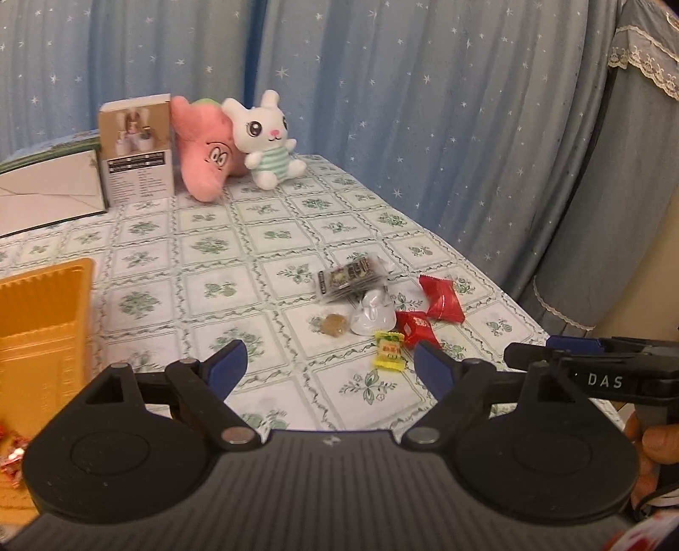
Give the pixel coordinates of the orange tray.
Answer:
[43, 322]

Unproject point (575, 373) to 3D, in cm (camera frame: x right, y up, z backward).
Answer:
(13.5, -5.9, -13.1)

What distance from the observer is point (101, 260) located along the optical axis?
1.177 feet

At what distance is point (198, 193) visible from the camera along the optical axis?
0.497 meters

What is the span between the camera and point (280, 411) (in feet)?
0.819

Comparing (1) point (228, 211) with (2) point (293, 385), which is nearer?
(2) point (293, 385)

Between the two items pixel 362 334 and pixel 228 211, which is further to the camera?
pixel 228 211

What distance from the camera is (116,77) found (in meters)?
0.578

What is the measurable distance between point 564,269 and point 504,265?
0.263 meters

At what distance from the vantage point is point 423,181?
37.36 inches

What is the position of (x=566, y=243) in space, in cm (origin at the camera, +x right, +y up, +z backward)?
(91.0, 9.4, -98.8)

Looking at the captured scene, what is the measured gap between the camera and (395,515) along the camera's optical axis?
0.039 metres

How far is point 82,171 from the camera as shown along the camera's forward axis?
0.396m

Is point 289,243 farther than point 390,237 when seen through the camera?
No

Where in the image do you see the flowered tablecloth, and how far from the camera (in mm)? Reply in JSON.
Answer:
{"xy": [204, 293], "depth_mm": 350}

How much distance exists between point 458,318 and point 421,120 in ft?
2.294

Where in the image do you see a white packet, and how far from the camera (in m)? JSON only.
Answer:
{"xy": [374, 316], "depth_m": 0.331}

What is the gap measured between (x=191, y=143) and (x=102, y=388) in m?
0.549

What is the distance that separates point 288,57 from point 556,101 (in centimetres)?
89.0

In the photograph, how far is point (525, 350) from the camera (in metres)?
0.198
